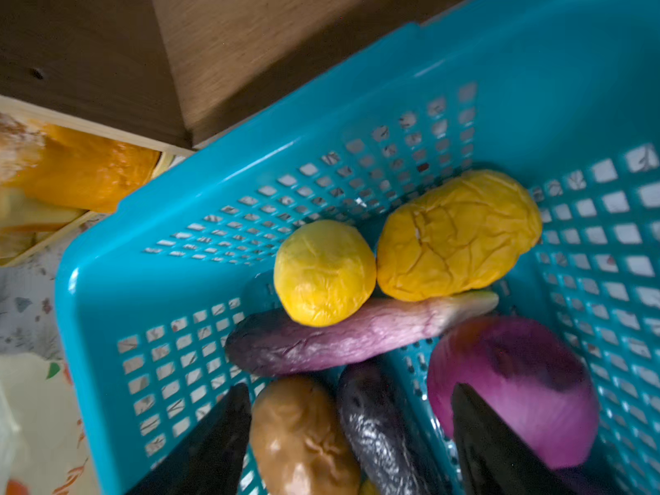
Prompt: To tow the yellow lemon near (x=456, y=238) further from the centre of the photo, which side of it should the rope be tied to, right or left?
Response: Right.

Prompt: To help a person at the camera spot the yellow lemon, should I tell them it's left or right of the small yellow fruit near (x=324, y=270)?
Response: Right.

